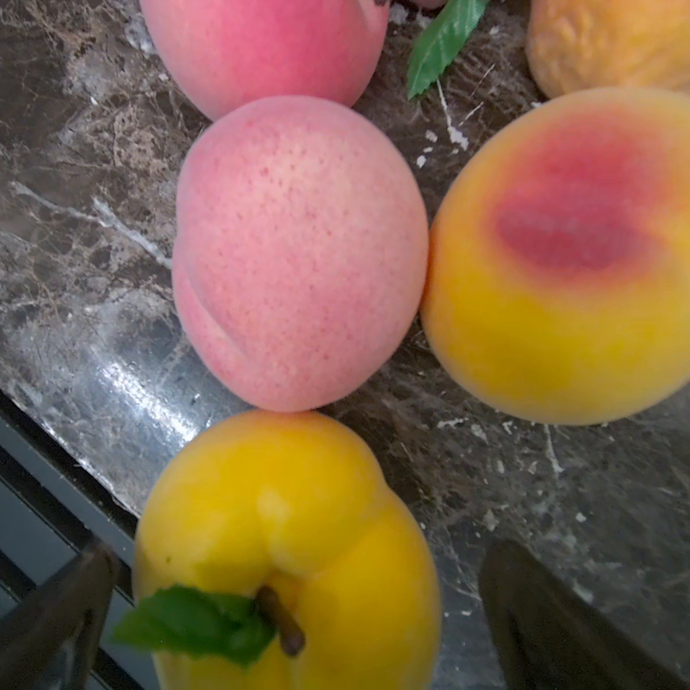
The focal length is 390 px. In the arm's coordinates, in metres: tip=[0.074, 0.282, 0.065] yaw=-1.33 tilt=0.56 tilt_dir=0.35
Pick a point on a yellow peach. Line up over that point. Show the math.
Yellow peach: at (275, 496)
Going straight down, the gripper lands at: (303, 562)
Offset right in the picture: about -0.005 m
Offset up in the picture: about 0.017 m
Picture right, in the arm's axes = (cos(yaw), sin(yaw)) = (cos(-1.33), sin(-1.33)) = (0.238, -0.971)
Picture up, in the arm's axes = (-sin(yaw), cos(yaw)) = (0.971, 0.238)
Move = offset right * picture right + offset up * picture up = -0.005 * (0.238, -0.971) + 0.017 * (0.971, 0.238) = (0.015, 0.009) m
Goal = tip + move = (0.074, 0.282) + (0.015, 0.009) = (0.089, 0.291) m
Distance to move = sqrt(0.015^2 + 0.009^2) = 0.017 m
Lined up to begin with (within 0.02 m)? 0.017 < 0.02, so yes
